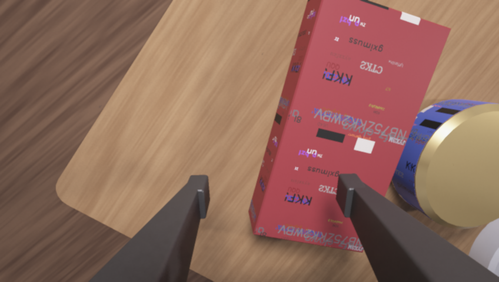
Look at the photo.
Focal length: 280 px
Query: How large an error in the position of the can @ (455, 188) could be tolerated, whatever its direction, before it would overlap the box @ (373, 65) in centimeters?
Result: 1.2
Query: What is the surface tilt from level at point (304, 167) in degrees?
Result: 0
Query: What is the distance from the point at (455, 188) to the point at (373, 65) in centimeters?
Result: 9.6
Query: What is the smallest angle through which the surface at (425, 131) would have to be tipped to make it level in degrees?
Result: 90
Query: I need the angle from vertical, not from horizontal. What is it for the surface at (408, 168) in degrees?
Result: 0
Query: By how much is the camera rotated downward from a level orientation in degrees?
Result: 74
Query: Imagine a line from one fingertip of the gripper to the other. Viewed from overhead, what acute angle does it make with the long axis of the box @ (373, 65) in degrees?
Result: 75
